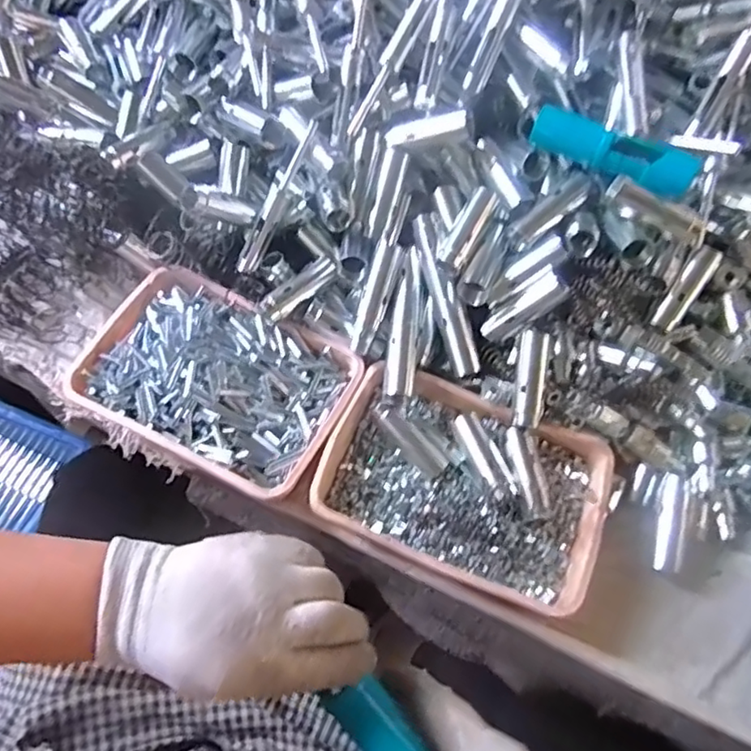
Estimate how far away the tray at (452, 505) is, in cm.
45.9
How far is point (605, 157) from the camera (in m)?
0.43
